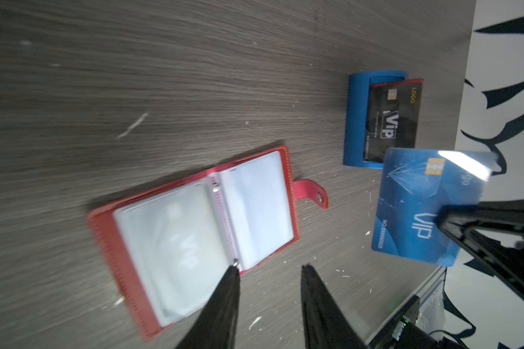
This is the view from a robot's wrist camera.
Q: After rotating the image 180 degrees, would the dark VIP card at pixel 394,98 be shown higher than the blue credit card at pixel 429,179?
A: no
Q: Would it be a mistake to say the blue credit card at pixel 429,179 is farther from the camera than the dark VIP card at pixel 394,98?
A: yes
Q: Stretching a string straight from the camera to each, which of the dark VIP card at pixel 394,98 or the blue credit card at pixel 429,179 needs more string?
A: the dark VIP card
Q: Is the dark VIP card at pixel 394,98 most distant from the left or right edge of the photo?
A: left
